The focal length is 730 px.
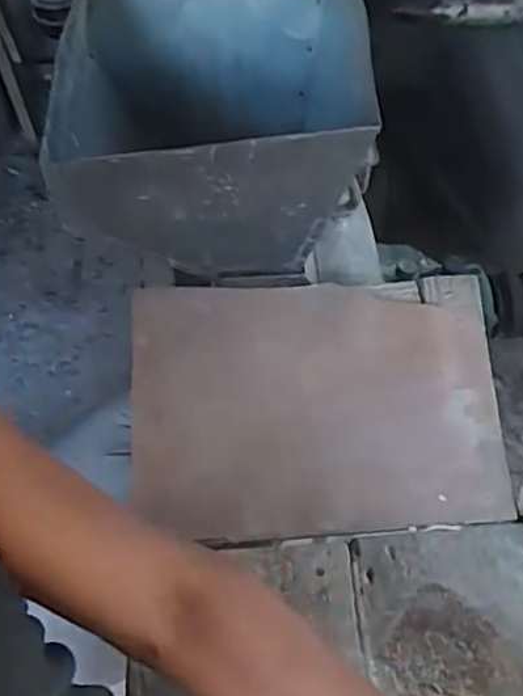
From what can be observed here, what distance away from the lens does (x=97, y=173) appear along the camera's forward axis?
0.49m

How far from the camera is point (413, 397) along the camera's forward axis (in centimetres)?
62.3

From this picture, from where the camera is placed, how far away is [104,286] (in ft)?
6.44

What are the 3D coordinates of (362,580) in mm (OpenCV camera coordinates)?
(79, 182, 563)

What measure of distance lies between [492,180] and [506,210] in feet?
0.32

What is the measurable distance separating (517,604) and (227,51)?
557 millimetres

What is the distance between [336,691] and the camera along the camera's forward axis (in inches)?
16.73

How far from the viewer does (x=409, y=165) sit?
1.92m

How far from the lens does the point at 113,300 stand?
6.400ft

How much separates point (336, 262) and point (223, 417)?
18.1 centimetres

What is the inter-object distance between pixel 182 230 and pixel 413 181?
149.3 cm

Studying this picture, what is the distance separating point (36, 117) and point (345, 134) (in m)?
2.14

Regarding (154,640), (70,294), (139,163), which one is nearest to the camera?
(154,640)

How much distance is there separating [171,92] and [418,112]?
48.48 inches

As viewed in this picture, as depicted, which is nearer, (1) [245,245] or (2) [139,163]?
(2) [139,163]

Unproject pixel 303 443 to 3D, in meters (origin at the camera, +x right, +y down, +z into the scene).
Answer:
(0.036, 0.081, 0.614)

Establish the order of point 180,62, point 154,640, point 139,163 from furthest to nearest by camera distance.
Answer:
point 180,62
point 139,163
point 154,640

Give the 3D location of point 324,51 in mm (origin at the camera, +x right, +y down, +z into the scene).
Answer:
(58, -271, 667)

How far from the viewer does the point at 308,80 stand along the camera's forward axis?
0.69 m

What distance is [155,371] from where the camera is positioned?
62.5 cm

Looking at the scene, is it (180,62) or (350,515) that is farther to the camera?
(180,62)

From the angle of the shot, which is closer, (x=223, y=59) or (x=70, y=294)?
(x=223, y=59)

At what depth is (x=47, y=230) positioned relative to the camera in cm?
203.7
